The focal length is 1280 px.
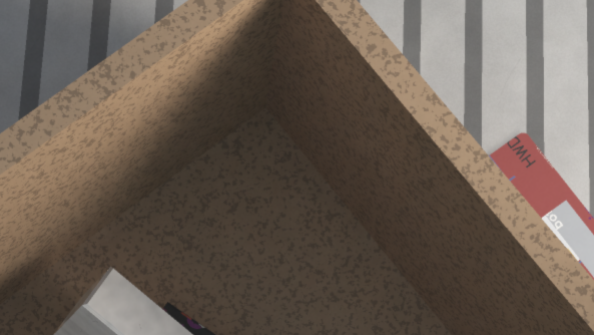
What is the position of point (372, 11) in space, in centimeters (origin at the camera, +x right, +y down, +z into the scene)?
(3.8, -8.0, 66.1)

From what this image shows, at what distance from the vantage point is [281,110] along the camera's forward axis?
618 mm

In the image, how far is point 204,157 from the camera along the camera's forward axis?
0.631 metres

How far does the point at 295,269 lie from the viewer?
2.033ft

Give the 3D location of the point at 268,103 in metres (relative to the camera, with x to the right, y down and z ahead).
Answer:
(-0.014, -0.031, 0.630)

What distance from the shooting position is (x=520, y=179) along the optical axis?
2.108ft

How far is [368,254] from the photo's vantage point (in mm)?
624

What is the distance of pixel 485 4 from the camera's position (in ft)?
2.188

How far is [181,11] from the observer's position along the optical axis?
47.2 cm

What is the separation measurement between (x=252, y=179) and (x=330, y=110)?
0.092 metres

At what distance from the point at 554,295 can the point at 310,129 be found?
0.566 ft

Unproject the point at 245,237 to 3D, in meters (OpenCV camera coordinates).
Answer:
(-0.025, 0.034, 0.622)

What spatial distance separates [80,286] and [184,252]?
0.052 m

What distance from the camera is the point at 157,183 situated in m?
0.618

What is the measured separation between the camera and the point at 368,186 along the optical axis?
575 millimetres
